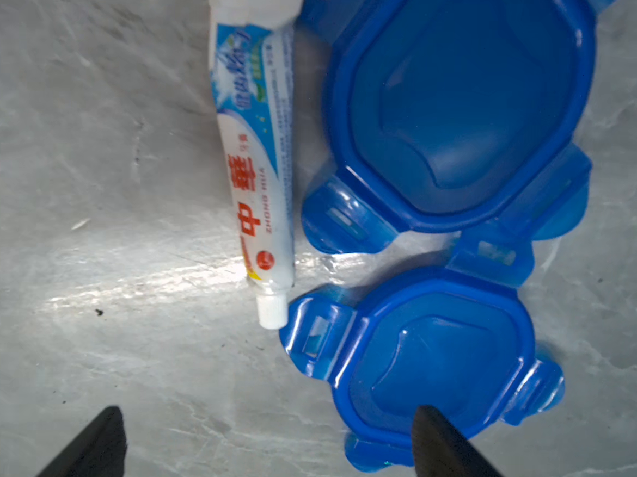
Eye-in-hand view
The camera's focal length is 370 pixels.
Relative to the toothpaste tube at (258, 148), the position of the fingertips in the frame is lower.
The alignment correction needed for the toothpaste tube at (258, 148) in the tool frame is 0.2 in left and 2.2 in up.
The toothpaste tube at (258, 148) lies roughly 2.8 in from the fingertips.
